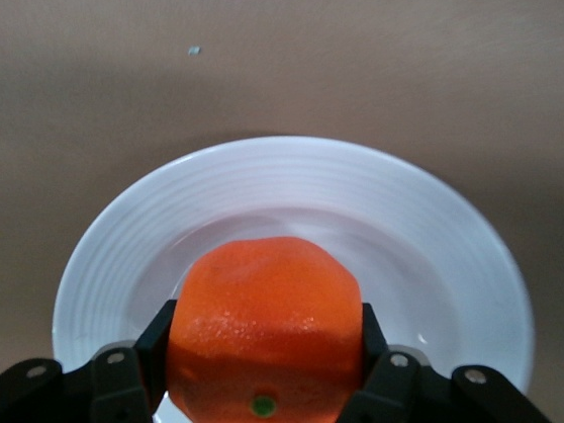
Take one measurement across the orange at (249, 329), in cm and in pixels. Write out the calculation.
Physical span: about 6.2 cm
Endpoints: (170, 329), (361, 329)
Apparent span = 361 - 170 = 191 px
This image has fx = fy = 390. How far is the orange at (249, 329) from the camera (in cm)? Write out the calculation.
Depth = focal length * physical span / apparent span = 390 * 6.2 / 191 = 12.7 cm
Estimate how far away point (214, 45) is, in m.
0.169
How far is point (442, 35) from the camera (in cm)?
16.6
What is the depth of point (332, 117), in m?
0.178
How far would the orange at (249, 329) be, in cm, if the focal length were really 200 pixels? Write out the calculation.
Depth = focal length * physical span / apparent span = 200 * 6.2 / 191 = 6.5 cm
